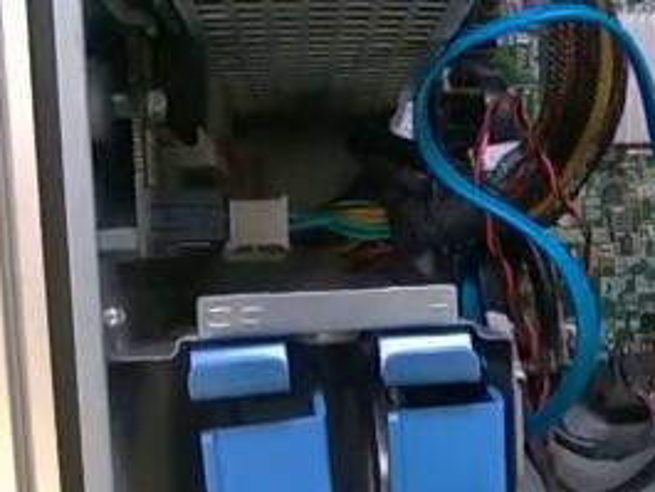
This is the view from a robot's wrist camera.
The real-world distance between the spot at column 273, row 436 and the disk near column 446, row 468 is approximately 3 centimetres.
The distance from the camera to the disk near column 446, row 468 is 17 centimetres.
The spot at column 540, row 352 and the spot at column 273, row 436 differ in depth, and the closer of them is the spot at column 273, row 436.
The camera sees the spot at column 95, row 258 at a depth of 16 centimetres.
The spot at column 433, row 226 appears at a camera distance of 25 centimetres.
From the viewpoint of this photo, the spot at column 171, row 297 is 19 centimetres away.
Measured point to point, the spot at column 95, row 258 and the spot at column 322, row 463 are 5 centimetres apart.
